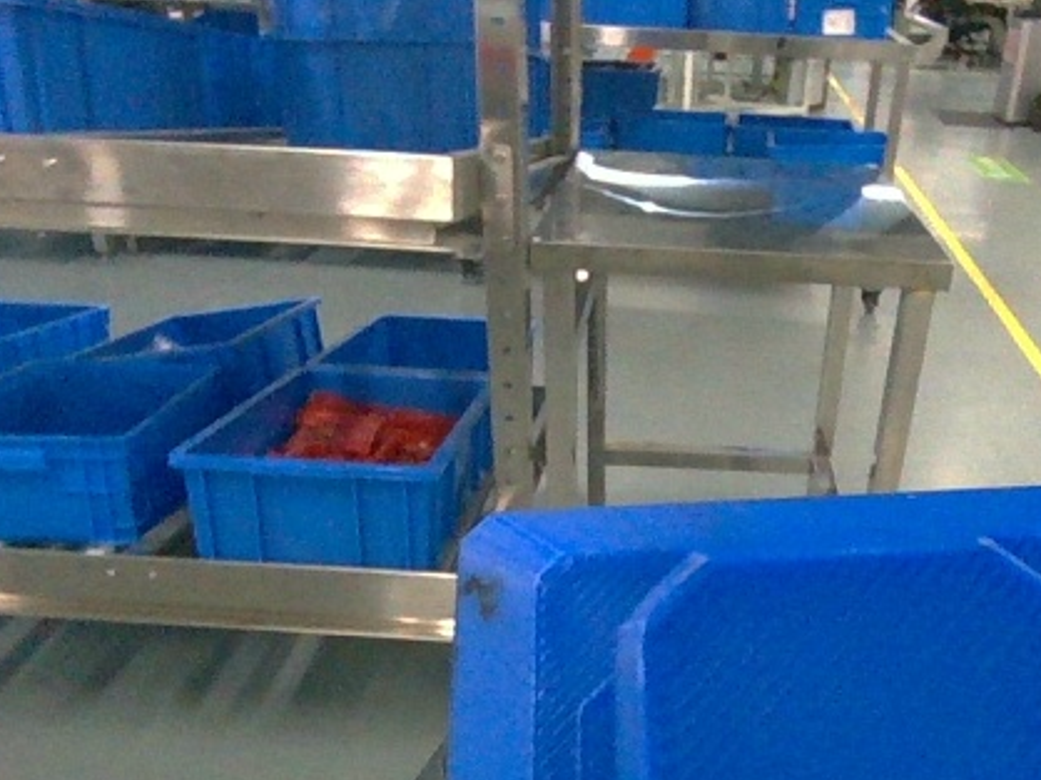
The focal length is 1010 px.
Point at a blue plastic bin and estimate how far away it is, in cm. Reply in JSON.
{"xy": [275, 512], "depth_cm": 133.0}
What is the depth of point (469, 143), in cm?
151.4
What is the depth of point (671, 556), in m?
0.066
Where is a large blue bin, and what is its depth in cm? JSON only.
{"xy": [48, 452], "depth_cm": 135.8}
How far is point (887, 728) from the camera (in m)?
0.065
